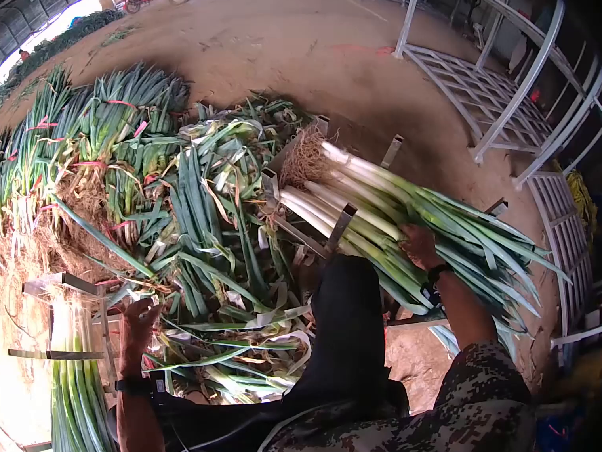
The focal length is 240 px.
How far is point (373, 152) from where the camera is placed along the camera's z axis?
3.784 ft

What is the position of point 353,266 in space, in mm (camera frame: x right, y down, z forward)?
(92, 68, 408)

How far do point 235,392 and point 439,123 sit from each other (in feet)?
6.364

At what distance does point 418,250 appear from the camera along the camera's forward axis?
0.530m

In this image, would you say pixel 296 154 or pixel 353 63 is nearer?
pixel 296 154

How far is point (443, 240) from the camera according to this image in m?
0.633

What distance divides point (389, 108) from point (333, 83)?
0.408m

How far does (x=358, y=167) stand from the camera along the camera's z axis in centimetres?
72.6

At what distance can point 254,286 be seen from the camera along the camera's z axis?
2.518ft

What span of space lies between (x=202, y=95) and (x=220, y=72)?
0.330m

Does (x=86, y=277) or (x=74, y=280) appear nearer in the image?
(x=74, y=280)

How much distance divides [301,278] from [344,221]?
0.350 meters

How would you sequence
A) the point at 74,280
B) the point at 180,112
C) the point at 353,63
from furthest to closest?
the point at 353,63 > the point at 180,112 > the point at 74,280

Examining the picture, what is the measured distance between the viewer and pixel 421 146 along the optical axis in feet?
4.059

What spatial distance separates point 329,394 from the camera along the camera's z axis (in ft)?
1.282

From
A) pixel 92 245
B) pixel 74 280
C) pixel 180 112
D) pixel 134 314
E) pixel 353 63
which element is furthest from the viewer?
pixel 353 63

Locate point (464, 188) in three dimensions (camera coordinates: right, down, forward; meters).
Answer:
(0.961, -0.207, 1.164)

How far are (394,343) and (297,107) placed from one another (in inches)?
46.80

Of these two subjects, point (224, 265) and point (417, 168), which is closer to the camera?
point (224, 265)

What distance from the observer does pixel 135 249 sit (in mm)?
790

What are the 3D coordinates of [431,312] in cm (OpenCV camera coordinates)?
(37.3, 23.8, 58.1)

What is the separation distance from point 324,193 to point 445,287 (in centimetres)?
44.7

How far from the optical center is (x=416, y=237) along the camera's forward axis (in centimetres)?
54.8
